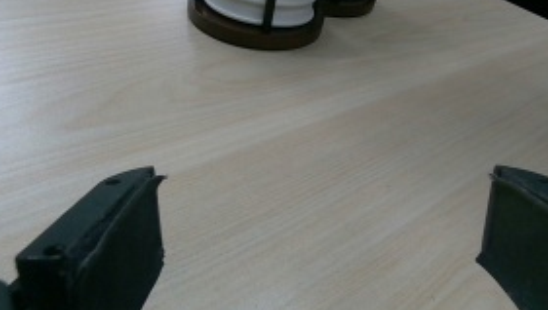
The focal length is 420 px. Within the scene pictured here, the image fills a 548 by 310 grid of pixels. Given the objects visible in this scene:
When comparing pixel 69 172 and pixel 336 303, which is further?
pixel 69 172

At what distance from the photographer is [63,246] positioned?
6.5 centimetres

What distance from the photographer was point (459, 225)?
20.2 cm

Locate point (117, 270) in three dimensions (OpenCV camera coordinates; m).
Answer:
(-0.028, 0.021, 0.076)

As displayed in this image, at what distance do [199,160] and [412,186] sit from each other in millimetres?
110

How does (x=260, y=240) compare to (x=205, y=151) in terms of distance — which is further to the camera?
(x=205, y=151)

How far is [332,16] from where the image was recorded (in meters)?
0.37

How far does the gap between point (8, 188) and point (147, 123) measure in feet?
0.23

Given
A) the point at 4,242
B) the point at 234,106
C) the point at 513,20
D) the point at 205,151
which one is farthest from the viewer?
the point at 513,20

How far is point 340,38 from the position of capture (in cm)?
34.3

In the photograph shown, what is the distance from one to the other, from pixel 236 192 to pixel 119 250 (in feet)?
0.39

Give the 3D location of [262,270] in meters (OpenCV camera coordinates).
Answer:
(-0.004, 0.045, 0.166)

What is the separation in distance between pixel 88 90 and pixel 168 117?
1.88 inches

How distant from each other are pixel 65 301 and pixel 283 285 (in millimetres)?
109

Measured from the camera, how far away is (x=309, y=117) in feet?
0.82

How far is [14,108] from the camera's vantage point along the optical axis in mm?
214

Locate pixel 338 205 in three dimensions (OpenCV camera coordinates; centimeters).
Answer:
(3.1, 2.4, 20.0)

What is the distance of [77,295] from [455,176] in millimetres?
212

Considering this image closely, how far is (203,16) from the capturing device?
300 mm

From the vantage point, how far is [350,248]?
7.13 inches

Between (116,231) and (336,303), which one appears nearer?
(116,231)

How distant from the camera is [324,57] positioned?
31.3 centimetres

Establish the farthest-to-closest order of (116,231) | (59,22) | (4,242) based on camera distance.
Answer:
(59,22), (4,242), (116,231)
